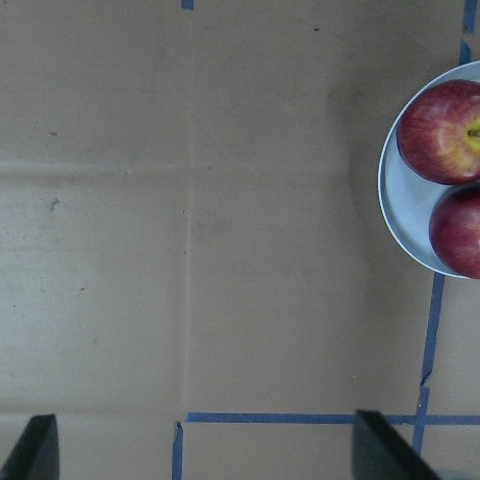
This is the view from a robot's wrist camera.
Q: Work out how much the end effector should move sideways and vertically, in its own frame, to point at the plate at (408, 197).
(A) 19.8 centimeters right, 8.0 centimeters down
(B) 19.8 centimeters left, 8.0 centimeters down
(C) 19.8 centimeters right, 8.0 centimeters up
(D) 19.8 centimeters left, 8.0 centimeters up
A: C
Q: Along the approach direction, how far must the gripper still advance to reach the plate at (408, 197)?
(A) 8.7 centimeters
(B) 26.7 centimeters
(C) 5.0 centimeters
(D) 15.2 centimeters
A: B
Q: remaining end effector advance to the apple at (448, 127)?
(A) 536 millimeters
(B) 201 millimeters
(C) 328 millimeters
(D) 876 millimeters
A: B
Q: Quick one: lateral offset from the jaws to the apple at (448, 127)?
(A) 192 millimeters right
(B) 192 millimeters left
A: A
